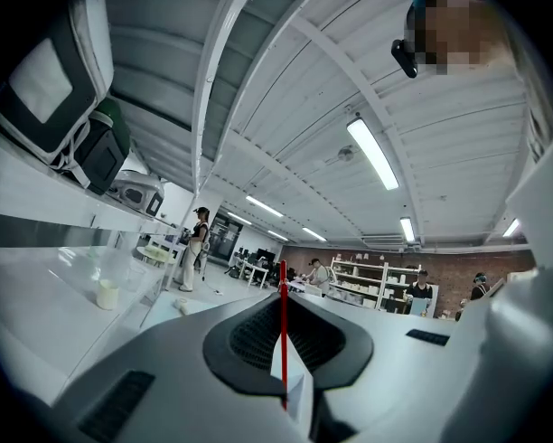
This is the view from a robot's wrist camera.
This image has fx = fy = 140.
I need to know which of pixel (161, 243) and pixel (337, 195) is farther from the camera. pixel (337, 195)
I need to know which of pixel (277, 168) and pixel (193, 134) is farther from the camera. pixel (277, 168)
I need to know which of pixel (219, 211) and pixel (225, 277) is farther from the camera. pixel (219, 211)
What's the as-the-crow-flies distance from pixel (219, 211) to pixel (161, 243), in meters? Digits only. 3.31
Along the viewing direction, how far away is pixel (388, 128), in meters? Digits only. 1.09
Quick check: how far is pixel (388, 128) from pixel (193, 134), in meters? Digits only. 1.85
